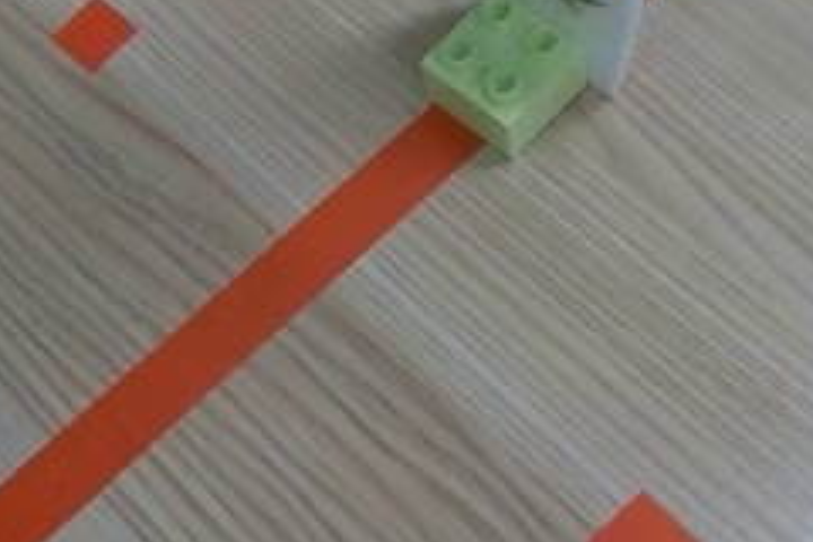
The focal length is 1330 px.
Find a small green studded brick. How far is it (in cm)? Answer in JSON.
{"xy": [506, 72], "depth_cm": 35.0}
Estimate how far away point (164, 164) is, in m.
0.373
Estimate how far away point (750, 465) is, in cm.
32.4
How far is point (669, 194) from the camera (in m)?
0.357
